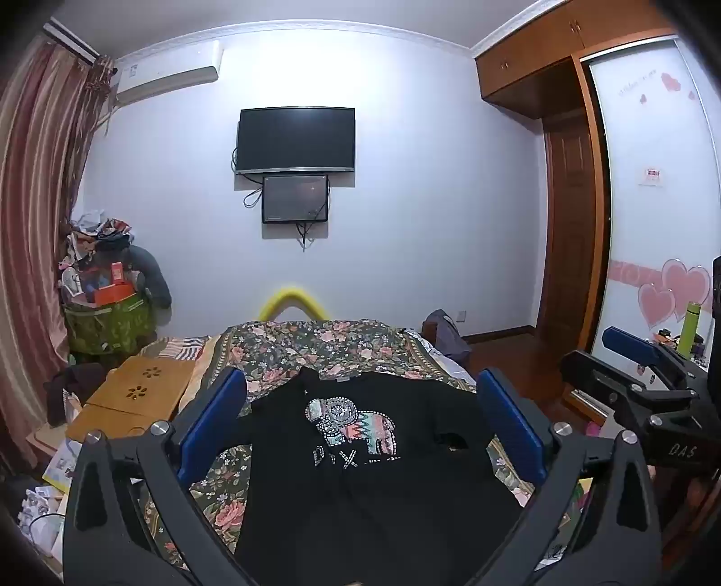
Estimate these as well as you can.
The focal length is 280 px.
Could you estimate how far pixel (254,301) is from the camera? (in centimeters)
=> 169.9 cm.
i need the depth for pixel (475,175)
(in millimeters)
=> 1842 mm.
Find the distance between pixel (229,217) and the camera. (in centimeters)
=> 154.4 cm.
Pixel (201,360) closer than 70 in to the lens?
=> Yes.
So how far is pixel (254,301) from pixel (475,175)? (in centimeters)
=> 182.0 cm.
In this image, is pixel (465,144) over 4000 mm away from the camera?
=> No.
